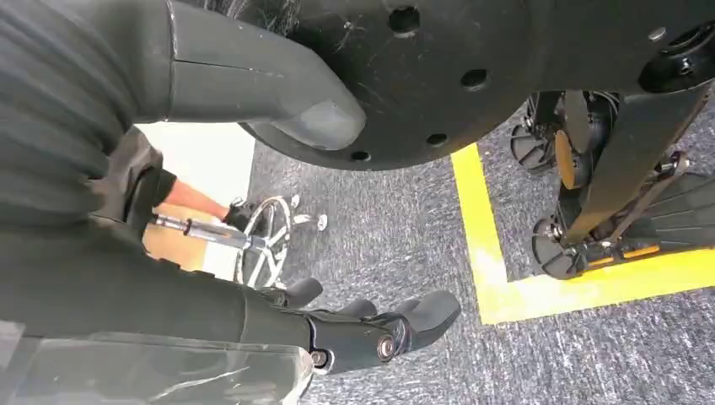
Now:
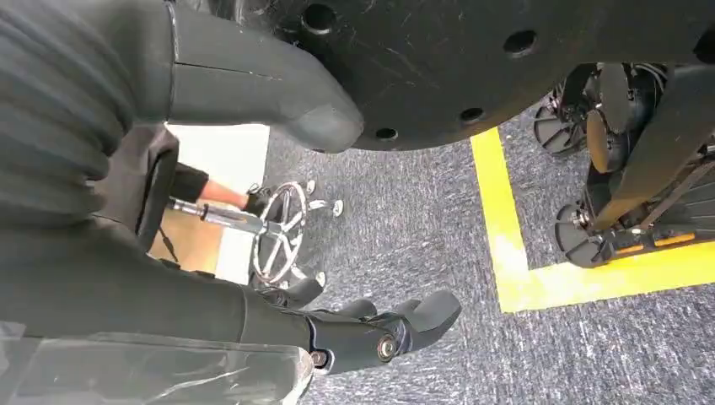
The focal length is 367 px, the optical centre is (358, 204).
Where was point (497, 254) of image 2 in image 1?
[477, 267]
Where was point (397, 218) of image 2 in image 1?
[381, 232]
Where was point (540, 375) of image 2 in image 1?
[520, 386]
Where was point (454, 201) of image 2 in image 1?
[436, 215]
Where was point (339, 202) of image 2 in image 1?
[323, 216]
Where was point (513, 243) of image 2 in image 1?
[493, 256]
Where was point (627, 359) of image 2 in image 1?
[601, 368]
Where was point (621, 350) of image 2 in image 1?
[596, 359]
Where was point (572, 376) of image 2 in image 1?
[551, 386]
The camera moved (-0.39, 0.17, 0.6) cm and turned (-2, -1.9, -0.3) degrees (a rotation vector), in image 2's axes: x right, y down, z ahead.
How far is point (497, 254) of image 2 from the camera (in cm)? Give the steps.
Match in image 1: (477, 267)
Lens distortion: small
Without the rotation = (477, 267) rotated by (2, 1.9, 0.3) degrees = (490, 255)
Shift in x = 490 - 497 = -7 px, too small to triangulate
Depth by eye ≈ 29.0 cm
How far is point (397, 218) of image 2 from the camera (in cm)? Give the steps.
Match in image 1: (381, 232)
Lens distortion: small
Without the rotation = (381, 232) rotated by (2, 1.9, 0.3) degrees = (393, 219)
Shift in x = 393 - 397 = -4 px, too small to triangulate
Depth by eye ≈ 34.5 cm
